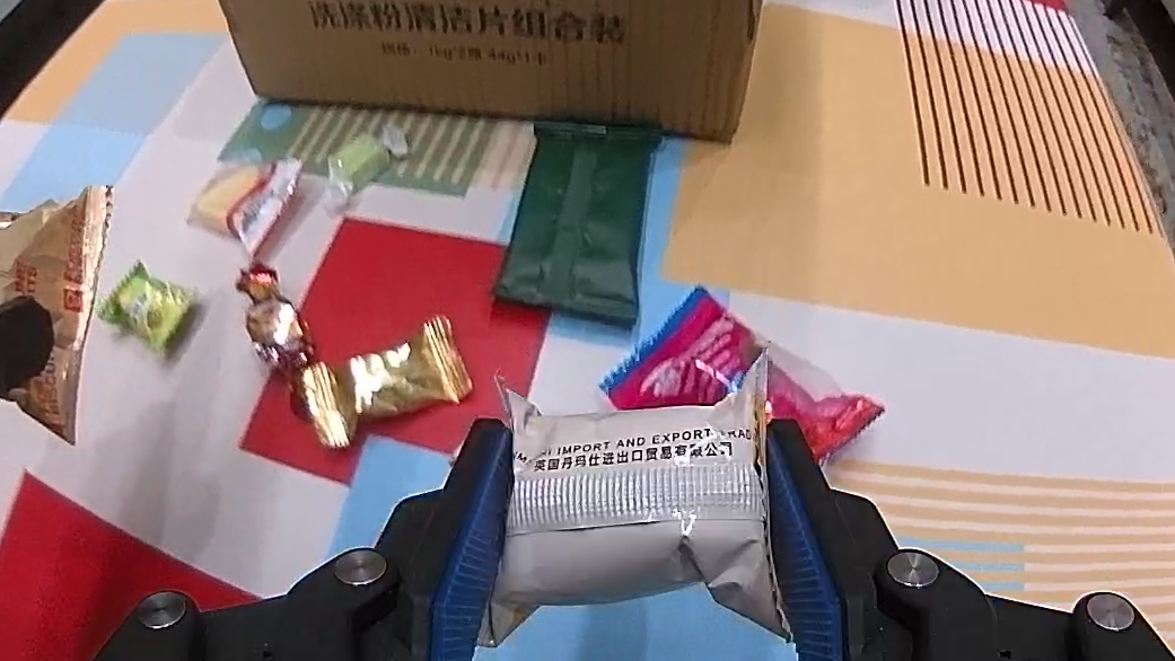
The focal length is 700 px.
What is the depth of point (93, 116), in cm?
31.2
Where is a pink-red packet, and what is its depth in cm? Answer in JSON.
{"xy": [702, 350], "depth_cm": 20.6}
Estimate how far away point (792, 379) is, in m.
0.201
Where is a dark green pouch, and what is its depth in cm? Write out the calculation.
Position in the image: (577, 238)
Opposite edges: (520, 202), (642, 228)
Apparent span = sqrt((642 - 520)^2 + (228 - 202)^2) = 125 px
Physical span: about 4.8 cm
Depth = focal length * physical span / apparent span = 700 * 4.8 / 125 = 26.9 cm
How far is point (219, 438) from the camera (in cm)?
21.1
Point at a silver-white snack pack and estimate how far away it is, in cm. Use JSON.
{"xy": [627, 503], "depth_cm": 9.8}
